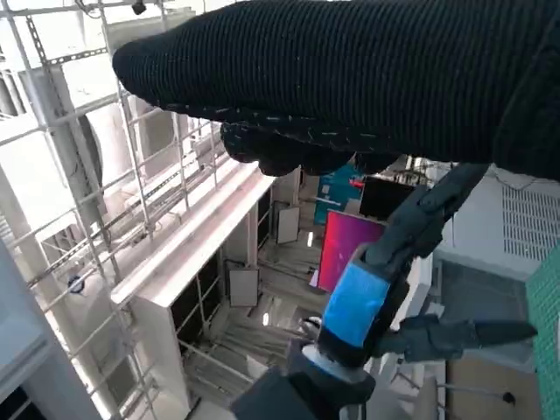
At what distance from the camera does the spot at pixel (348, 299) appear?
Options: 228 mm | 79 mm | 386 mm | 134 mm
=> 228 mm
does the camera sit more than 100 mm from the spot at pixel (458, 47)
Options: No | Yes
=> No
I'd like to know which is nearer the camera: the spot at pixel (332, 41) or the spot at pixel (386, 341).
Options: the spot at pixel (332, 41) | the spot at pixel (386, 341)
=> the spot at pixel (332, 41)
Please determine how far apart the spot at pixel (348, 299) and the spot at pixel (386, 341) are.
Options: 22 mm | 46 mm
=> 46 mm
How far off is the spot at pixel (402, 35) from whoever took this picture?
Options: 139 mm | 68 mm
=> 68 mm
What's the z-distance of the spot at pixel (521, 60) from the camera?
Options: 19 mm | 61 mm | 34 mm
=> 61 mm
